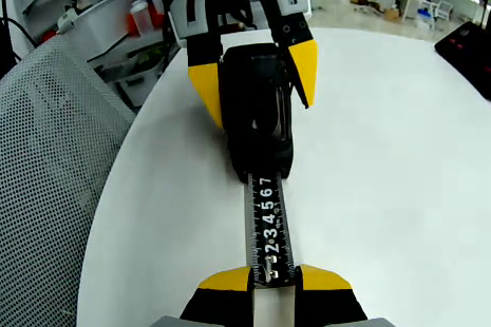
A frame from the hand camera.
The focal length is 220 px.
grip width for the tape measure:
2.4 cm
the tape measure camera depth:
12.1 cm
